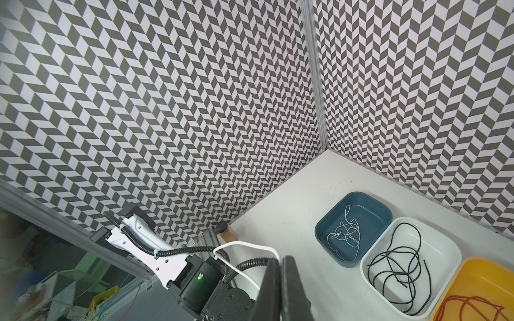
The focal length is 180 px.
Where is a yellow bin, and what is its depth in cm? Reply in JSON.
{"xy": [480, 278], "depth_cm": 45.3}
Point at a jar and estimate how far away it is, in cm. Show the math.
Position in the image: (223, 229)
Edges: (218, 223), (234, 240)
Size in pixels = sqrt((234 - 218)**2 + (240 - 223)**2) = 23 px
Actual size ~ 9.7 cm
Distance from the camera = focal length * actual size / size in pixels = 180 * 9.7 / 23 = 75.9 cm
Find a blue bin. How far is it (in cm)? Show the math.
Position in the image: (372, 214)
Edges: (328, 253), (374, 198)
Size in pixels = sqrt((374 - 328)**2 + (253 - 198)**2) = 72 px
Actual size ~ 24.7 cm
Distance from the camera = focal length * actual size / size in pixels = 180 * 24.7 / 72 = 61.8 cm
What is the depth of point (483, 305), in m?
0.424
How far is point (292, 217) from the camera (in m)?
0.788
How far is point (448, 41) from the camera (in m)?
0.414
